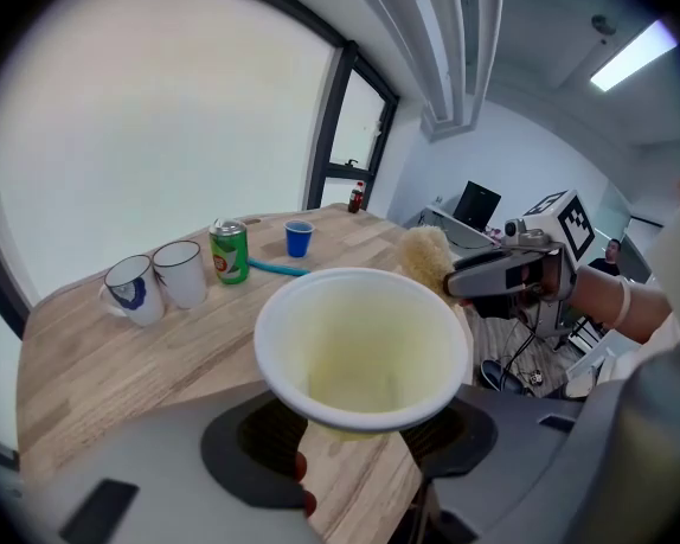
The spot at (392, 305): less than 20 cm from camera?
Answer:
Yes.
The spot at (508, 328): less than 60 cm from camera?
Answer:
No.
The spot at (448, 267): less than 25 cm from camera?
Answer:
Yes.
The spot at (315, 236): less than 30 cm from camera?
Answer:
No.
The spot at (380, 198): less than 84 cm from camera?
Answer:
No.
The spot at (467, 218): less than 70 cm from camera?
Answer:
No.
